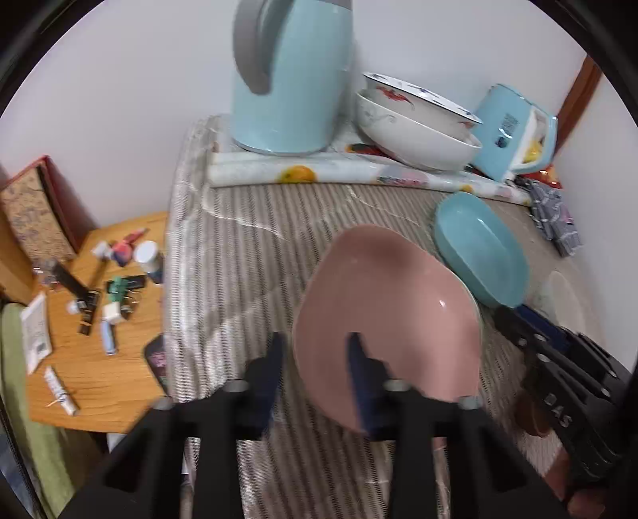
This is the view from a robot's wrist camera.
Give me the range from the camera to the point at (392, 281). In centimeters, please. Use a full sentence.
Seen from the camera, the point at (392, 281) lies at a depth of 18.4 cm.

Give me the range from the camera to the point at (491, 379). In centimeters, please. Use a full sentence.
Seen from the camera, the point at (491, 379) lies at a depth of 17.3 cm.

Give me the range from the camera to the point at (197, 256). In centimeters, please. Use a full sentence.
Seen from the camera, the point at (197, 256) lies at a depth of 17.6 cm.

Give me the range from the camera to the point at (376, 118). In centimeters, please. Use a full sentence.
Seen from the camera, the point at (376, 118) lies at a depth of 23.6 cm.

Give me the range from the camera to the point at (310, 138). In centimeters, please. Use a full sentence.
Seen from the camera, the point at (310, 138) lies at a depth of 24.0 cm.

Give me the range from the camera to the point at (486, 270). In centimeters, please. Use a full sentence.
Seen from the camera, the point at (486, 270) lies at a depth of 23.5 cm.

